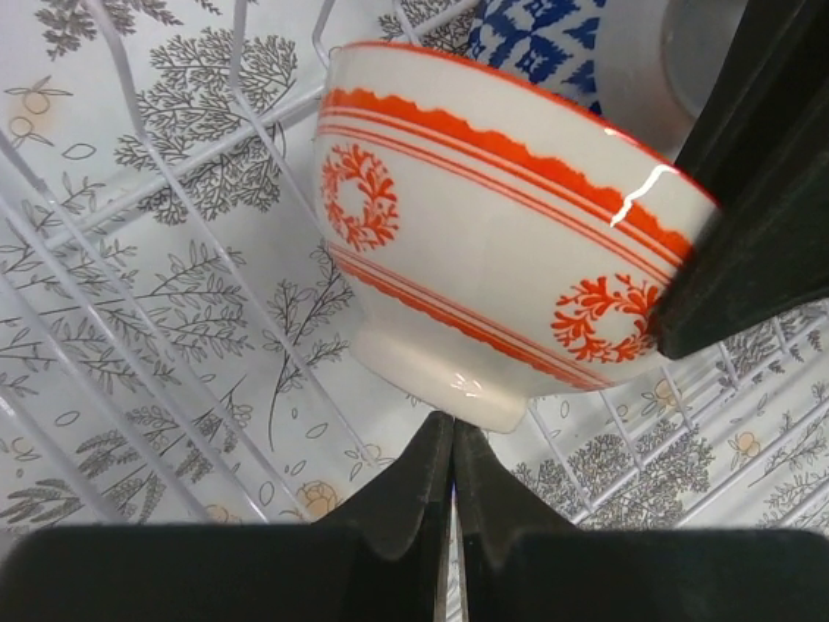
- How wide do my fingers need to spread to hold the orange-red patterned bowl? Give it in centimetres. Return JSON.
- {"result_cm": 7.2}
- If I'm looking through this camera, how far away is the orange-red patterned bowl? Give it in centimetres. Return JSON.
- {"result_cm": 10.2}
